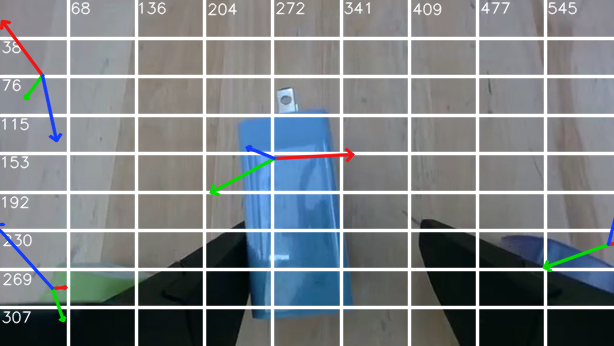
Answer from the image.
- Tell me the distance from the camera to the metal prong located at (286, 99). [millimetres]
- Approx. 139 mm
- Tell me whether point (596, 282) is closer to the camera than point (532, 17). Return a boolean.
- True
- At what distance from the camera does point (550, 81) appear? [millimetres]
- Approx. 129 mm
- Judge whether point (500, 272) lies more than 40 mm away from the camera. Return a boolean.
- True
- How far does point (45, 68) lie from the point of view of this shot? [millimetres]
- Approx. 156 mm
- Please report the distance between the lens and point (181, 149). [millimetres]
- Approx. 139 mm
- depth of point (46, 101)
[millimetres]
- Approx. 151 mm
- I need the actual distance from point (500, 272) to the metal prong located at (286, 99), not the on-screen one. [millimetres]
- Approx. 102 mm
